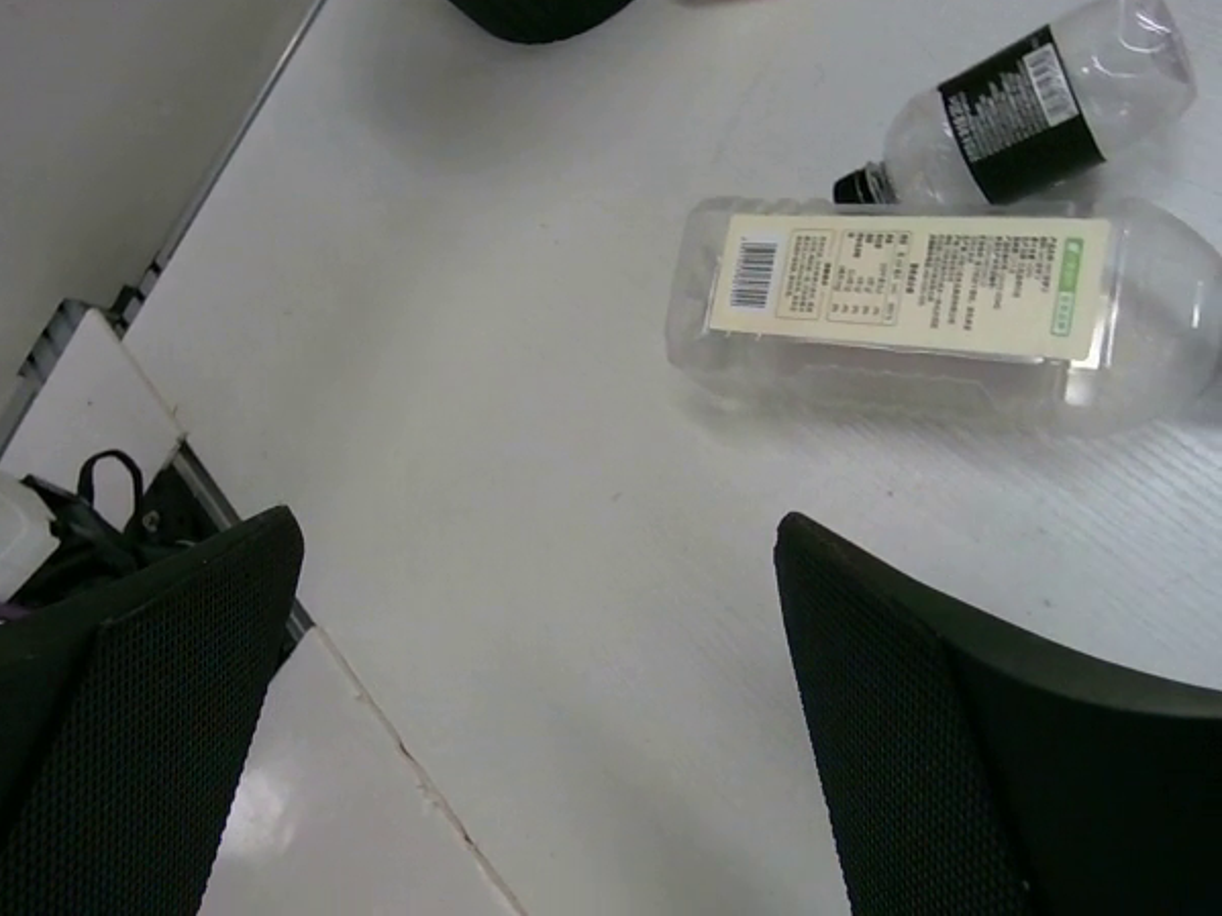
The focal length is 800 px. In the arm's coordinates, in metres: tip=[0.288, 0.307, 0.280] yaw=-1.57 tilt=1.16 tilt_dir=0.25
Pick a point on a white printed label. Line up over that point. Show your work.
White printed label: at (992, 284)
Where the gripper would land: (827, 577)
Offset right in the picture ≈ 0.080 m
Offset up in the picture ≈ 0.101 m
Picture right, in the arm's axes = (cos(yaw), sin(yaw)) = (cos(-1.57), sin(-1.57)) = (0.001, -1.000)
Picture up, in the arm's axes = (-sin(yaw), cos(yaw)) = (1.000, 0.001)
Move = offset right · picture right + offset up · picture up = 0.080 · (0.001, -1.000) + 0.101 · (1.000, 0.001) = (0.101, -0.080) m
Goal = tip + move = (0.288, 0.307) + (0.101, -0.080) = (0.389, 0.227) m
Distance to move = √(0.101² + (-0.080)²) = 0.129 m
Lined up to begin with (within 0.02 m)? 0.129 ≥ 0.02, so no
